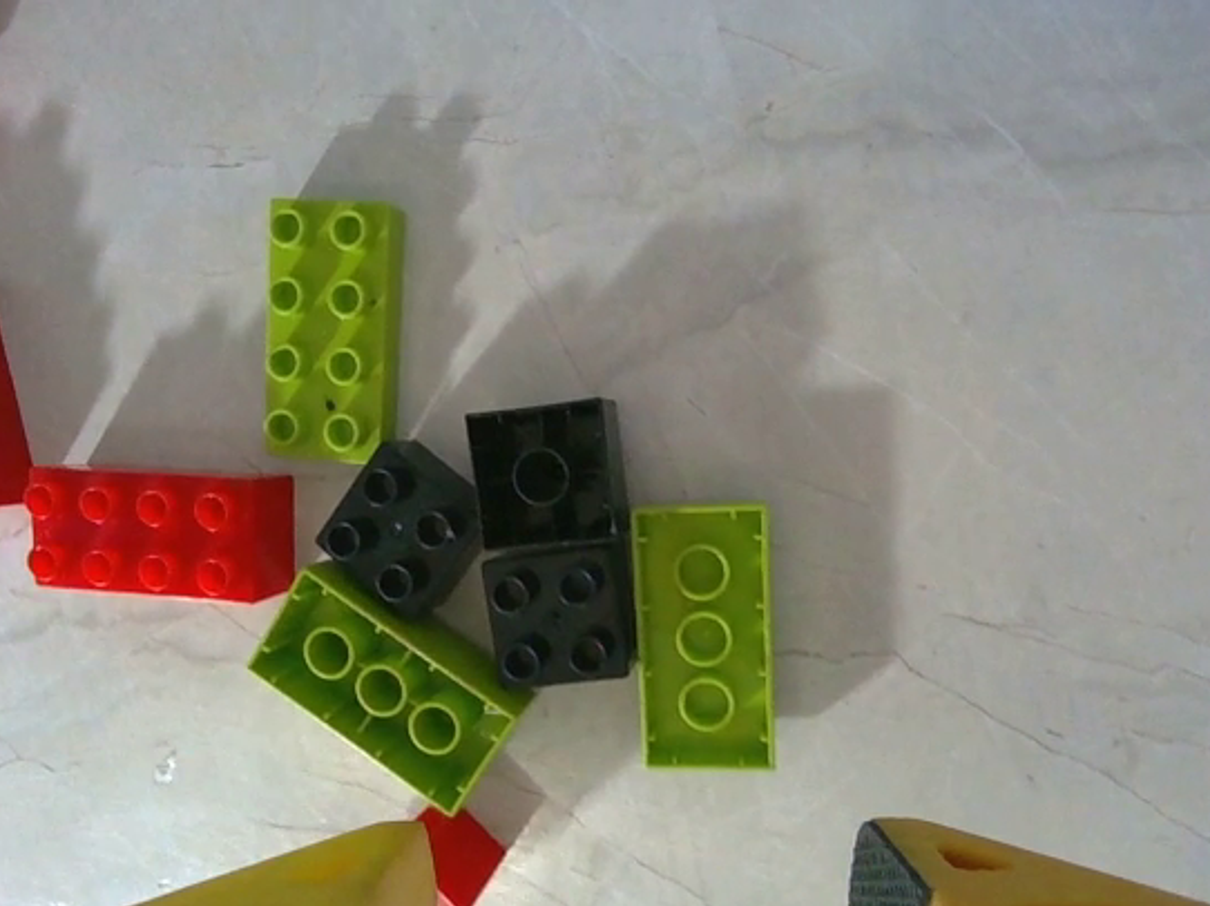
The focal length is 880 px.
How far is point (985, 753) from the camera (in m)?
0.213
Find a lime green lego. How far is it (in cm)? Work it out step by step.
Pixel: (702, 556)
Edge pixels: (699, 508), (709, 767)
Apparent size = √((709 − 699)² + (767 − 508)²) = 259 px
Real size ≈ 6.2 cm
Distance from the camera = focal length × real size / apparent size = 880 × 6.2 / 259 = 21.1 cm
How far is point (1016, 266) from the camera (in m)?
0.198
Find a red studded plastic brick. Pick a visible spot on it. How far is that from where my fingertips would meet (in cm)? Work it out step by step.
Where the fingertips would meet: pixel (644, 869), depth ≈ 9.3 cm
Red studded plastic brick: pixel (146, 534), depth ≈ 21.9 cm
Forward = object depth − fingertip depth = 21.9 − 9.3 = 12.6 cm
Right of the fingertips ≈ -12.3 cm
Down from the fingertips ≈ -3.6 cm
Total distance = √(forward² + right² + down²) = √(12.6² + (-12.3)² + (-3.6)²) = 18.0 cm
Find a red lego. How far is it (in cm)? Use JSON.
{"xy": [465, 849], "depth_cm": 22.3}
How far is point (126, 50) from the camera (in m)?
0.225
